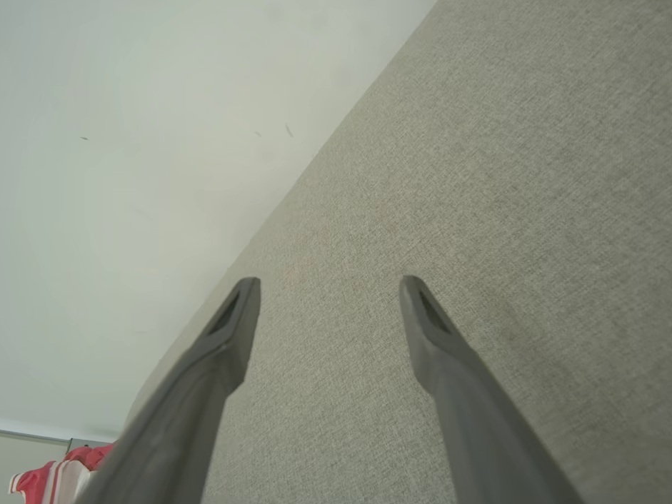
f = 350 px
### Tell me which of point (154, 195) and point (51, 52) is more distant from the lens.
Point (154, 195)

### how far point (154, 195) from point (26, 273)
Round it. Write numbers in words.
Twelve inches

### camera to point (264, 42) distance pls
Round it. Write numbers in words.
Eighteen inches

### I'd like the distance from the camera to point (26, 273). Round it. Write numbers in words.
Twenty-five inches

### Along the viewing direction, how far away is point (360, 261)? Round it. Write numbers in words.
Nine inches

